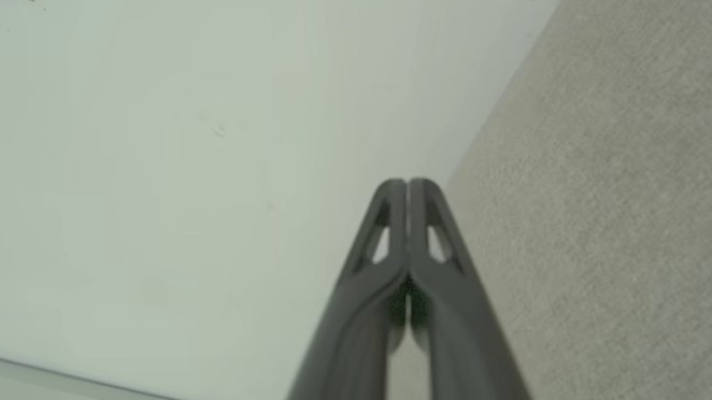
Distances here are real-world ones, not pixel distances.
Q: distance between the spot at pixel (287,89) and the spot at pixel (266,377)? Use a full sentence.
Measured point to point, the spot at pixel (287,89) and the spot at pixel (266,377) are 64.2 cm apart.

Q: distance between the spot at pixel (544,77) and the spot at pixel (141,337)? Use a full sentence.
Measured point to point, the spot at pixel (544,77) and the spot at pixel (141,337) are 91.1 cm apart.

Q: distance between the spot at pixel (54,45) and the spot at pixel (637,257)? Use a full sentence.
Measured point to point, the spot at pixel (54,45) and the spot at pixel (637,257) are 68.9 cm apart.

Could you check if the spot at pixel (637,257) is closer to the camera than 9.4 cm?
nope

How far from the camera would you say the spot at pixel (123,361) is? Use a full sentence.
The range from the camera to the spot at pixel (123,361) is 107.6 cm.

From the camera, how far is the spot at pixel (544,77)? Use a full sentence.
The camera sees the spot at pixel (544,77) at a depth of 34.9 cm.

Is it the case that the spot at pixel (266,377) lies farther from the camera than the spot at pixel (54,45)?
yep

Is the spot at pixel (287,89) more distant from the camera than 200 cm?
nope

